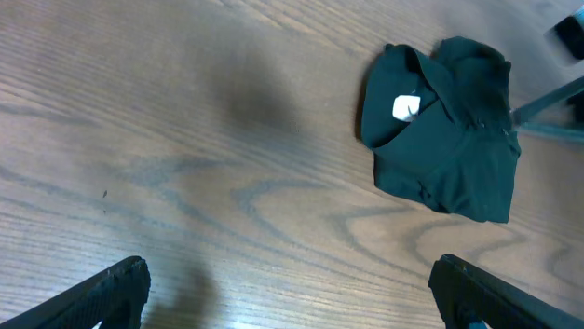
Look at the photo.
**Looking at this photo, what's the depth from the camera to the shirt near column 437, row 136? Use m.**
It's about 0.350 meters away.

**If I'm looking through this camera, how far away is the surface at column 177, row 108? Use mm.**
It's roughly 313 millimeters from the lens.

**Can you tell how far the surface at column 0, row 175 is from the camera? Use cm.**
Close to 25.5 centimeters.

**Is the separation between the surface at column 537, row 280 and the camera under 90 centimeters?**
Yes.

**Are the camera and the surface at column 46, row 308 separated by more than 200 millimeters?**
No.

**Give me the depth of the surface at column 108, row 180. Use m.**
0.279 meters.

